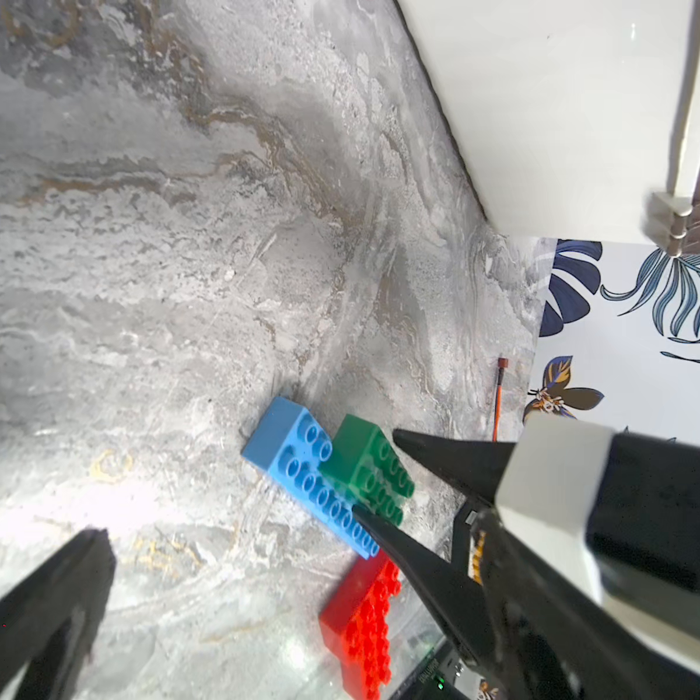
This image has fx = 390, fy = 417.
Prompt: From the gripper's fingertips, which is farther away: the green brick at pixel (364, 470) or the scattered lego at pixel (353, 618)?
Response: The scattered lego

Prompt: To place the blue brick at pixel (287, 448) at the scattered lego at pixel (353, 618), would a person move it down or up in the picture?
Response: Down

